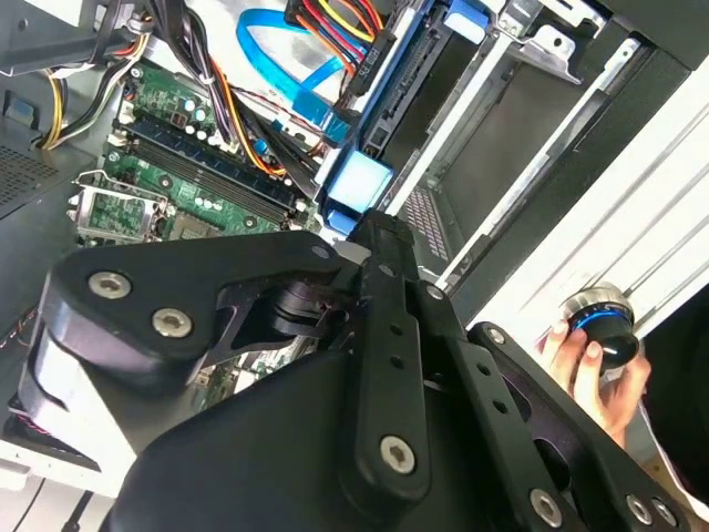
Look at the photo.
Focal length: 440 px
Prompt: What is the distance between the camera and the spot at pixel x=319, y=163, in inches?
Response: 11.6 in

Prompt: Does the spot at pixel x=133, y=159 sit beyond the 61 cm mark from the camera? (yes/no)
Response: no

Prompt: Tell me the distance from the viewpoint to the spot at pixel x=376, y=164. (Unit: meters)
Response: 0.204 m

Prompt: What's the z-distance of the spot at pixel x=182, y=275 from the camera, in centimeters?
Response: 8.1 cm

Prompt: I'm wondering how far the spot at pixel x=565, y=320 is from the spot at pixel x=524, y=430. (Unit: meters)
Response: 0.386 m

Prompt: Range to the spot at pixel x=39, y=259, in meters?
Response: 0.339 m

